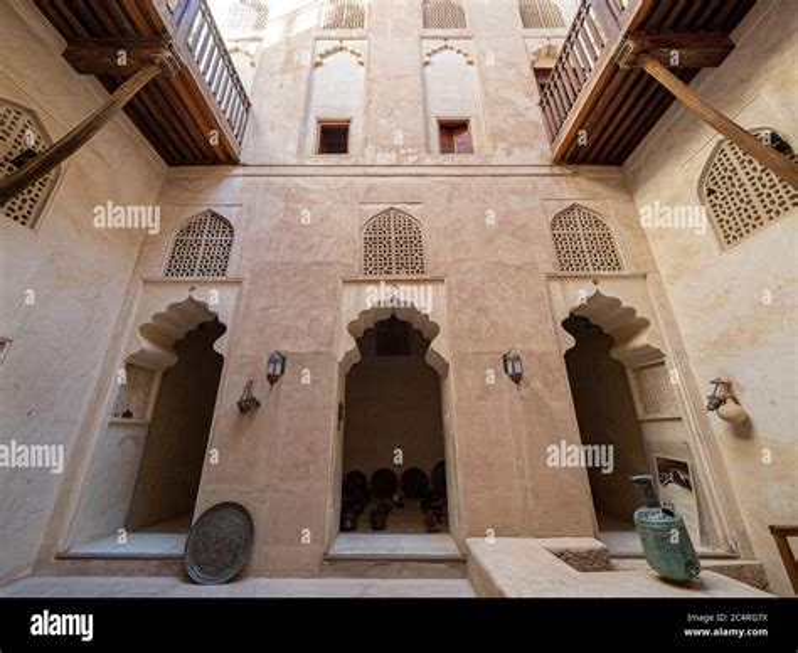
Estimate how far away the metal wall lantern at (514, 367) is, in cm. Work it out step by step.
Edge pixels: (512, 350), (515, 384)
Actual size ≈ 38.2 cm
Size in the image = √((515 − 512)² + (384 − 350)²) = 34 px
Focal length ≈ 330 px
Depth = focal length × actual size / size in the image = 330 × 38.2 / 34 = 370.8 cm
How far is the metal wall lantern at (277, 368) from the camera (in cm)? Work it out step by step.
Edge pixels: (277, 350), (272, 385)
Actual size ≈ 39.2 cm
Size in the image = √((277 − 272)² + (385 − 350)²) = 35 px
Depth = focal length × actual size / size in the image = 330 × 39.2 / 35 = 369.6 cm
